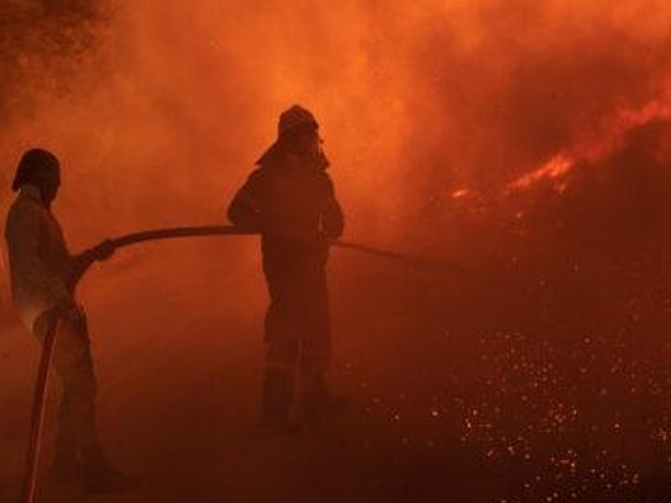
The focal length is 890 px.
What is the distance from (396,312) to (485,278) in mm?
1203

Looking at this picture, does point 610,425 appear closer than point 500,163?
Yes

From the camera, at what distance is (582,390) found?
6729 millimetres

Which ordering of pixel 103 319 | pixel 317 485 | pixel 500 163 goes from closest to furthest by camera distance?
pixel 317 485 < pixel 103 319 < pixel 500 163

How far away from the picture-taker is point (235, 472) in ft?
19.4

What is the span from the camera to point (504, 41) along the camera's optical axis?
18339 millimetres

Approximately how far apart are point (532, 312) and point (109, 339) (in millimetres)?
5292

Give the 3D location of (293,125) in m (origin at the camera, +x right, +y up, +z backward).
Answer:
(-0.32, 0.96, -6.68)

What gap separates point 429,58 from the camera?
19108mm

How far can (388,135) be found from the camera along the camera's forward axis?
62.3 feet

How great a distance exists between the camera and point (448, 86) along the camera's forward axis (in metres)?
18.1

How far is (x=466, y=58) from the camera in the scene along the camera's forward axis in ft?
60.0

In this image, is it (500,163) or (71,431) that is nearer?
(71,431)

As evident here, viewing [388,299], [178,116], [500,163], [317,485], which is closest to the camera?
[317,485]

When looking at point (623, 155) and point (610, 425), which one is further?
point (623, 155)

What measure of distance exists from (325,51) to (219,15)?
13.7 ft

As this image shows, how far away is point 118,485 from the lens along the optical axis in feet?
19.2

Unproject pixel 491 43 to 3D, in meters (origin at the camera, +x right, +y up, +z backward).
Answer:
(3.28, 4.38, -18.45)

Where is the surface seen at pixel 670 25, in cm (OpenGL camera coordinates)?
(743, 503, -1936)

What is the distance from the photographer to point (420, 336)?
8.81m

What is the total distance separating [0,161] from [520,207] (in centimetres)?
1200

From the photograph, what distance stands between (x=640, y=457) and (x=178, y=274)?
12469mm

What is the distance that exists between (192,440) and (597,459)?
2.88m
